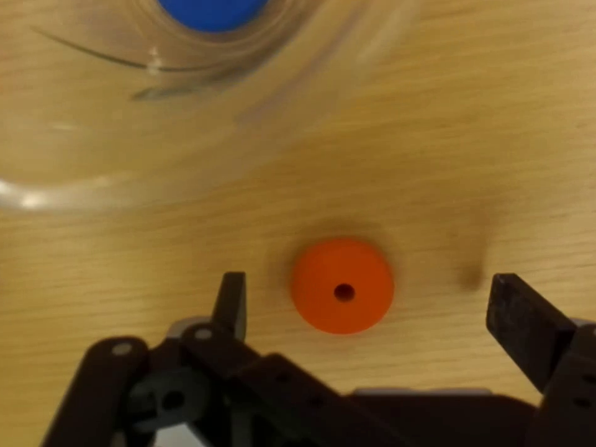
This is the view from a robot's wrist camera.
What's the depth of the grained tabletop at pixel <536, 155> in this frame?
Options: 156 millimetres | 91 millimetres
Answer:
156 millimetres
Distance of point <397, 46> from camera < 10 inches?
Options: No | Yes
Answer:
Yes
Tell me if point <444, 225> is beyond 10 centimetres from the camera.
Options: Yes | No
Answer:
Yes
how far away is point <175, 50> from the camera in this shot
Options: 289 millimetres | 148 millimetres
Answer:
148 millimetres
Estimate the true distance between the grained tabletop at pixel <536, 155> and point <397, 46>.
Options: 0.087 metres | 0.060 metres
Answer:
0.060 metres
